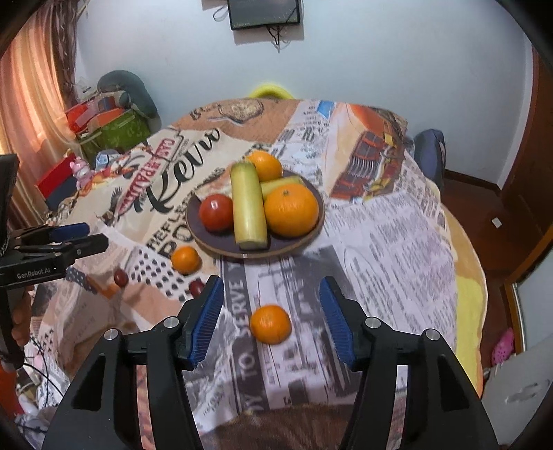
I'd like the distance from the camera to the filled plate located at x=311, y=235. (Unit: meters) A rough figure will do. approx. 0.25 m
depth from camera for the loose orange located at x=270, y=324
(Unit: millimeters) approx. 176 mm
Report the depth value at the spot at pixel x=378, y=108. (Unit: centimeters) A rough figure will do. approx. 50 cm
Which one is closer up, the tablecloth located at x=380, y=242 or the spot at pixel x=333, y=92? the tablecloth located at x=380, y=242
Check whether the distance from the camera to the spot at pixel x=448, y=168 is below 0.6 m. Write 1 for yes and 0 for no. 0
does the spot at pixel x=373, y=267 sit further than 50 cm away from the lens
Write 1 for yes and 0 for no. 0
